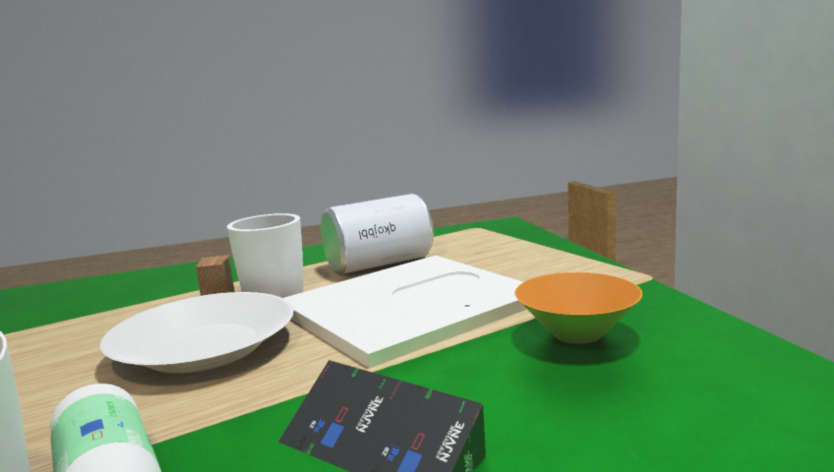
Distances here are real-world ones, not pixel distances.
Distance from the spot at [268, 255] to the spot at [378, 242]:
12.8cm
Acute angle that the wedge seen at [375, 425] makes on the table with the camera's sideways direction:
37°
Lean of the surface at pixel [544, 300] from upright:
40°
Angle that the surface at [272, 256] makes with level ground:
86°
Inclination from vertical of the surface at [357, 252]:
11°
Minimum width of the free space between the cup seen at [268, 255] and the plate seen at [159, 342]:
1.4cm
